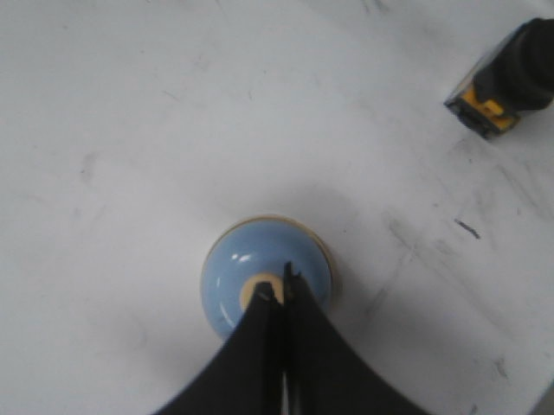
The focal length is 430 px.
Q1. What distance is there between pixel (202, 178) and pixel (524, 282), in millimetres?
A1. 168 mm or so.

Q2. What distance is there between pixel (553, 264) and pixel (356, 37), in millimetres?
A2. 151 mm or so.

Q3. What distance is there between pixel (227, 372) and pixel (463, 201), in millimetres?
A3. 178 mm or so.

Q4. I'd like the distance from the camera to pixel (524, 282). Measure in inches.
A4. 8.4 in or so.

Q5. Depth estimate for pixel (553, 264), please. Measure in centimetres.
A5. The depth is 21.4 cm.

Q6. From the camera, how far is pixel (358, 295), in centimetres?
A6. Roughly 21.1 cm from the viewpoint.

